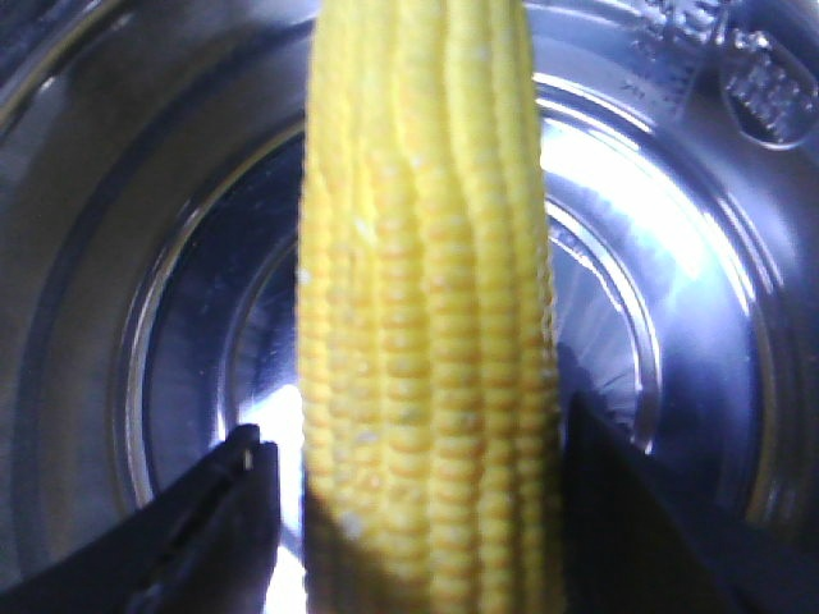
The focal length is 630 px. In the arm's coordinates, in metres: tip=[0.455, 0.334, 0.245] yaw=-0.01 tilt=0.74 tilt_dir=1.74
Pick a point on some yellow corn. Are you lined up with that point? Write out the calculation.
Yellow corn: at (428, 354)
Going straight down, the gripper lands at: (421, 464)
Error right in the image: about 0.006 m
Error up in the image: about 0.014 m
Image right, in the arm's axes = (cos(yaw), sin(yaw)) = (cos(-0.01), sin(-0.01)) = (1.000, -0.010)
Image up, in the arm's axes = (-sin(yaw), cos(yaw)) = (0.010, 1.000)
Move = error right * image right + error up * image up = 0.006 * (1.000, -0.010) + 0.014 * (0.010, 1.000) = (0.006, 0.014) m
Goal = tip + move = (0.455, 0.334) + (0.006, 0.014) = (0.461, 0.348) m
Length of the move = sqrt(0.006^2 + 0.014^2) = 0.015 m
Lined up (within 0.02 m)? 0.015 < 0.02, so yes
